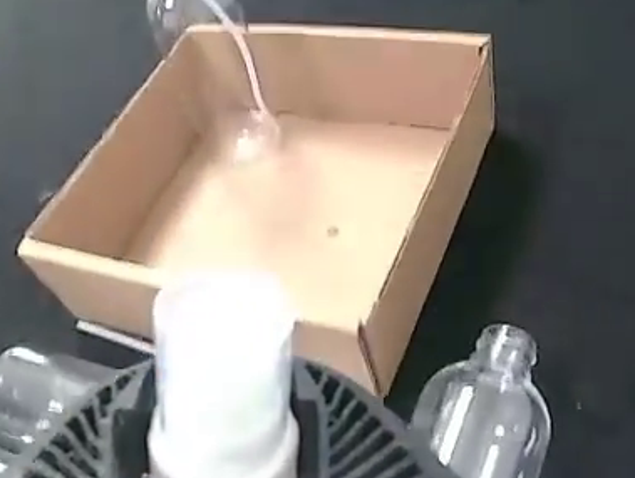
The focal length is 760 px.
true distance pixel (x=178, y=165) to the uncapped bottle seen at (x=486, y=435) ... 19.6 centimetres.
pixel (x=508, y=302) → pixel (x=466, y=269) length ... 2.1 centimetres.
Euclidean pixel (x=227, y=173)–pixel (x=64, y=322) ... 9.9 centimetres.
